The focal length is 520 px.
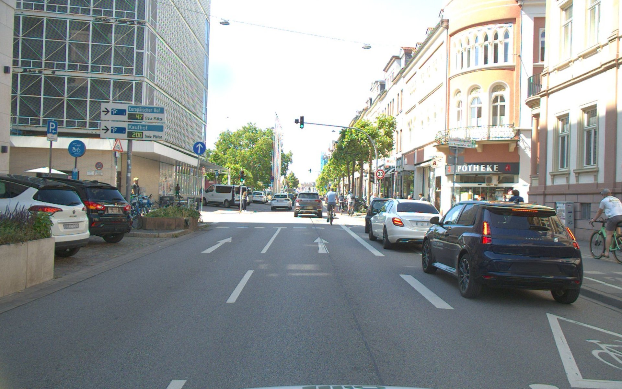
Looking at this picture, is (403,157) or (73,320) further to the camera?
(403,157)

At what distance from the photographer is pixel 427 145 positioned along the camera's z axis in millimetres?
44075

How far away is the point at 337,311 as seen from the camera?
685 centimetres

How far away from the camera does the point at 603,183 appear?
1812 cm

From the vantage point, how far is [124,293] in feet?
26.1

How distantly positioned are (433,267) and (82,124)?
36946 mm

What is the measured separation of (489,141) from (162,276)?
93.7ft

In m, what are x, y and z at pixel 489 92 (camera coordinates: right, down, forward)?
(11.59, -6.29, 35.05)

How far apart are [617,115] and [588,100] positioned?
1.98 metres

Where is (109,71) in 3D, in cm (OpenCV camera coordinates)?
(-1624, -895, 4112)

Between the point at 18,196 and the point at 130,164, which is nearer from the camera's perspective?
the point at 18,196

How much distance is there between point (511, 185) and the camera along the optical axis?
34647 mm

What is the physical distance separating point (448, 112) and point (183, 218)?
24.5m

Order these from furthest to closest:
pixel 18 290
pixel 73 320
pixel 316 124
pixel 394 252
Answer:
pixel 316 124 > pixel 394 252 > pixel 18 290 > pixel 73 320

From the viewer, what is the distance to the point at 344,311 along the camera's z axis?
677cm

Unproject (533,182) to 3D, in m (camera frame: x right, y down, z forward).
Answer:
(10.00, -0.41, 24.05)

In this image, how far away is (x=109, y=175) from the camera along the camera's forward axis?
37954 millimetres

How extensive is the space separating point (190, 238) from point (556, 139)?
1514 cm

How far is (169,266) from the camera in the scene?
1082 centimetres

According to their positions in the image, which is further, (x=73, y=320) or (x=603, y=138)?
(x=603, y=138)

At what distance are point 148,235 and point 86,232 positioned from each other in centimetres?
585

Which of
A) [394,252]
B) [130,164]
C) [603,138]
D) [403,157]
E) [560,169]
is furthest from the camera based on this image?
[403,157]

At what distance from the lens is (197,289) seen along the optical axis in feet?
27.0
